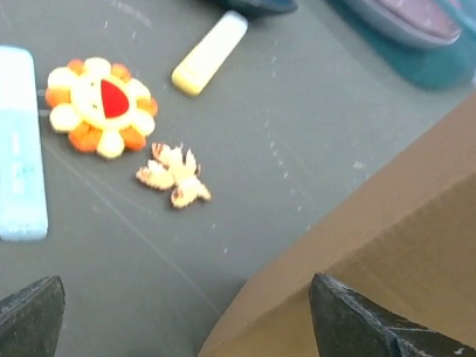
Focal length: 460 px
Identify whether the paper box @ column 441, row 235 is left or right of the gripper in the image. Right.
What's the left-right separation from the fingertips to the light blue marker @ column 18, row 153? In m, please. 0.084 m to the left.
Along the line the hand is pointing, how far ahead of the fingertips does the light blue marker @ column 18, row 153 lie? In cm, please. Approx. 9.3 cm.
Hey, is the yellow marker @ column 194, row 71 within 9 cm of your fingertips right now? No.
